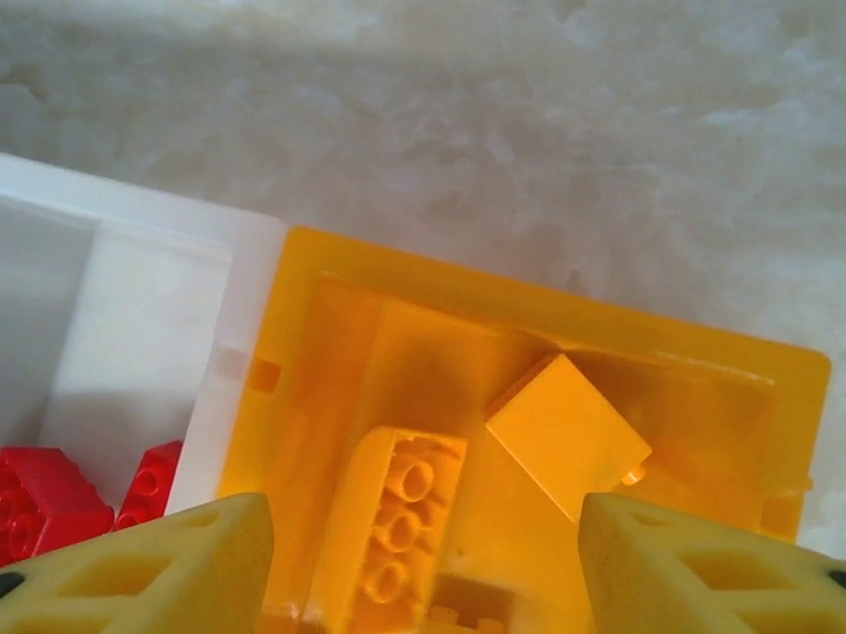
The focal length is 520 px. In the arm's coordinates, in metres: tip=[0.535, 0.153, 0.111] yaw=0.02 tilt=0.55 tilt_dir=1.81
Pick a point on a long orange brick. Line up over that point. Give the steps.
Long orange brick: at (397, 522)
Spot straight below the gripper: (452, 458)
Gap right in the picture ≈ -0.015 m
Gap up in the picture ≈ -0.018 m
Picture right, in the arm's axes = (cos(yaw), sin(yaw)) = (cos(0.02), sin(0.02)) = (1.000, 0.020)
Picture up, in the arm's axes = (-sin(yaw), cos(yaw)) = (-0.020, 1.000)
Move = gap right × picture right + gap up × picture up = -0.015 × (1.000, 0.020) + (-0.018) × (-0.020, 1.000) = (-0.015, -0.018) m
Target = tip + move = (0.535, 0.153) + (-0.015, -0.018) = (0.520, 0.135) m
Distance to move = √((-0.015)² + (-0.018)²) = 0.023 m
Lined up before the move (within 0.02 m)? 0.023 ≥ 0.02, so no
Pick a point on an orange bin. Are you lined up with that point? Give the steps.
Orange bin: at (304, 396)
Spot straight below the gripper: (452, 458)
Gap right in the picture ≈ -0.034 m
Gap up in the picture ≈ 0.020 m
Picture right, in the arm's axes = (cos(yaw), sin(yaw)) = (cos(0.02), sin(0.02)) = (1.000, 0.020)
Picture up, in the arm's axes = (-sin(yaw), cos(yaw)) = (-0.020, 1.000)
Move = gap right × picture right + gap up × picture up = -0.034 × (1.000, 0.020) + 0.020 × (-0.020, 1.000) = (-0.034, 0.019) m
Target = tip + move = (0.535, 0.153) + (-0.034, 0.019) = (0.501, 0.172) m
Distance to move = √((-0.034)² + 0.019²) = 0.039 m
Lined up (within 0.02 m)? 0.039 ≥ 0.02, so no
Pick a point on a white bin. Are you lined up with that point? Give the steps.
White bin: at (132, 317)
Spot straight below the gripper: (452, 458)
Gap right in the picture ≈ -0.126 m
Gap up in the picture ≈ 0.047 m
Picture right, in the arm's axes = (cos(yaw), sin(yaw)) = (cos(0.02), sin(0.02)) = (1.000, 0.020)
Picture up, in the arm's axes = (-sin(yaw), cos(yaw)) = (-0.020, 1.000)
Move = gap right × picture right + gap up × picture up = -0.126 × (1.000, 0.020) + 0.047 × (-0.020, 1.000) = (-0.127, 0.044) m
Target = tip + move = (0.535, 0.153) + (-0.127, 0.044) = (0.408, 0.197) m
Distance to move = √((-0.127)² + 0.044²) = 0.134 m
Lined up (within 0.02 m)? 0.134 ≥ 0.02, so no
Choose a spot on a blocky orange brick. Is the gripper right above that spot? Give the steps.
Blocky orange brick: at (569, 433)
Spot straight below the gripper: (452, 458)
Gap right in the picture ≈ 0.034 m
Gap up in the picture ≈ 0.007 m
Picture right, in the arm's axes = (cos(yaw), sin(yaw)) = (cos(0.02), sin(0.02)) = (1.000, 0.020)
Picture up, in the arm's axes = (-sin(yaw), cos(yaw)) = (-0.020, 1.000)
Move = gap right × picture right + gap up × picture up = 0.034 × (1.000, 0.020) + 0.007 × (-0.020, 1.000) = (0.034, 0.008) m
Target = tip + move = (0.535, 0.153) + (0.034, 0.008) = (0.569, 0.161) m
Distance to move = √(0.034² + 0.008²) = 0.035 m
Lined up (within 0.02 m)? 0.035 ≥ 0.02, so no
